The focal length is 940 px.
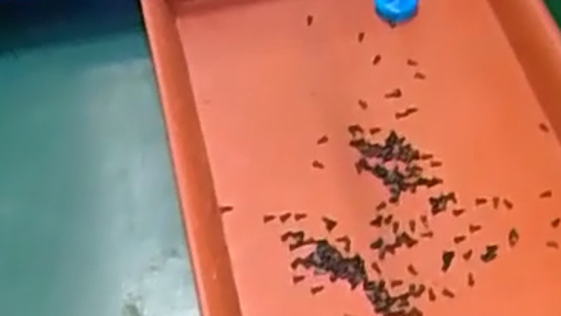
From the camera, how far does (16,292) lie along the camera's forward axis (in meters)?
0.336

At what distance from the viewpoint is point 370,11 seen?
0.408m

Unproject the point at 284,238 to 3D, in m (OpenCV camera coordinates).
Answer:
(0.001, 0.029, 0.338)

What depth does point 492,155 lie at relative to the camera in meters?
0.352

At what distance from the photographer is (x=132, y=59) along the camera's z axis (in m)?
0.400

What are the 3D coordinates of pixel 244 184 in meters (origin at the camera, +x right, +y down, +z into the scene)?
(-0.013, 0.010, 0.354)

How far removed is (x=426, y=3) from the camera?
41.2 centimetres

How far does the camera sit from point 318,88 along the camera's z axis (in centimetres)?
38.5

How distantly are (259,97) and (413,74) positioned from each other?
0.064m

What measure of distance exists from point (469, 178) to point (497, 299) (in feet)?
0.159

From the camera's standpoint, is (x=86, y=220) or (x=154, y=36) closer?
(x=86, y=220)

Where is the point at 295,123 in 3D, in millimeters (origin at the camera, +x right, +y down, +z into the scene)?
(6, -14, 370)

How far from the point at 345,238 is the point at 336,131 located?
49 millimetres

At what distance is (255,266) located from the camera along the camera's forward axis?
332 millimetres

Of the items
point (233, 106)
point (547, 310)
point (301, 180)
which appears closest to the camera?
point (547, 310)

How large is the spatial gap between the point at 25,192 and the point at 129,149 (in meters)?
0.042

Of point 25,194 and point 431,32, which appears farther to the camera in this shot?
point 431,32

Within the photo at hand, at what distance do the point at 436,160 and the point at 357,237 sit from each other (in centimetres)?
4.6

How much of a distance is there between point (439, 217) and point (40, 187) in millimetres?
151

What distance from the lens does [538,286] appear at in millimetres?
322

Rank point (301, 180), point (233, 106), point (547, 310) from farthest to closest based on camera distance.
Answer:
point (233, 106) > point (301, 180) > point (547, 310)

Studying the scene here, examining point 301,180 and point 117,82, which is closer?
point 301,180

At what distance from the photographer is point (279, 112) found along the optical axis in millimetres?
377
